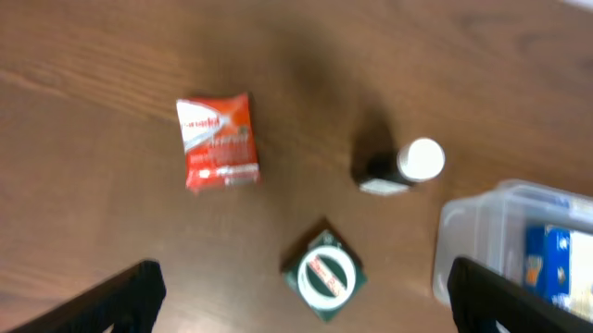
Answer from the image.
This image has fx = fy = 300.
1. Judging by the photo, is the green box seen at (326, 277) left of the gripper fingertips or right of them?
right
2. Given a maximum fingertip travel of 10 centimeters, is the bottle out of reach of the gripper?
yes
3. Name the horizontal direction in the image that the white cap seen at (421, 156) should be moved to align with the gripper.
left
